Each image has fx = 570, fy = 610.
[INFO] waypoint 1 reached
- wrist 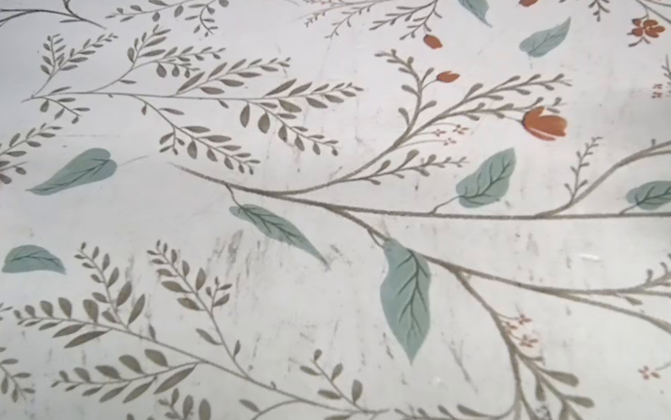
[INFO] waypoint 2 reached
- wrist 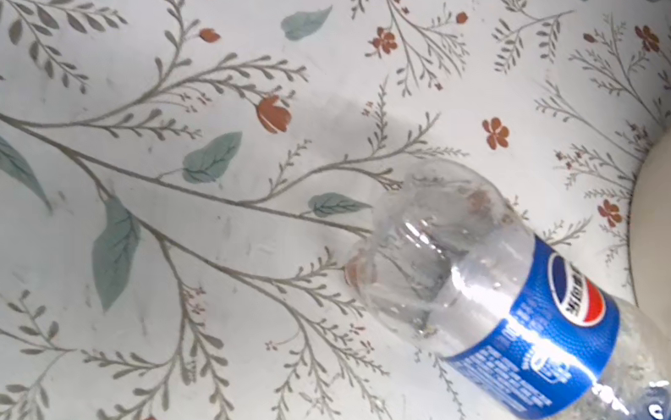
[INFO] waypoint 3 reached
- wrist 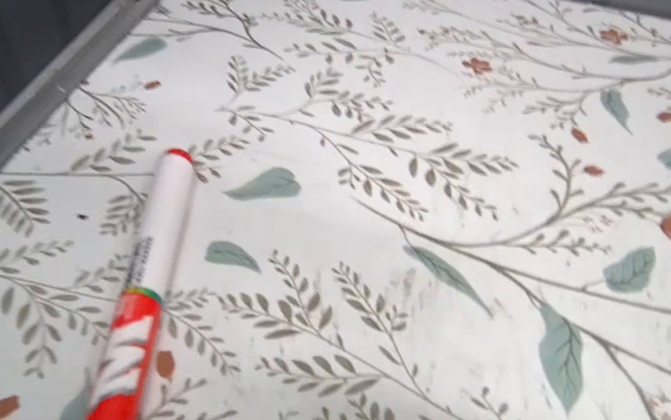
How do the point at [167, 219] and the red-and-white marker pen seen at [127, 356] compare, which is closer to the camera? the red-and-white marker pen seen at [127, 356]
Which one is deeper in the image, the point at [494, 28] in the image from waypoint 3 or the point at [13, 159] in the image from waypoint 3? the point at [494, 28] in the image from waypoint 3
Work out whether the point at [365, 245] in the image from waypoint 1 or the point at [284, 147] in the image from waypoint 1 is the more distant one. the point at [284, 147] in the image from waypoint 1
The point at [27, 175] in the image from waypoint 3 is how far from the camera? around 23.6 centimetres
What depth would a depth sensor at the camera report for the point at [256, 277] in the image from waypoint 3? around 21.1 centimetres
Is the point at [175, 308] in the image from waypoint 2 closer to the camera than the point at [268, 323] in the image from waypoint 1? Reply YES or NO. NO
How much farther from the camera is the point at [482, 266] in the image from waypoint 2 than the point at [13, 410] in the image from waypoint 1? 4.1 centimetres
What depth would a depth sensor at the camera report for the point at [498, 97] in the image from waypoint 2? around 30.5 centimetres
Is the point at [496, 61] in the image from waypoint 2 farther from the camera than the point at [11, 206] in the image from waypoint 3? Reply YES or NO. YES
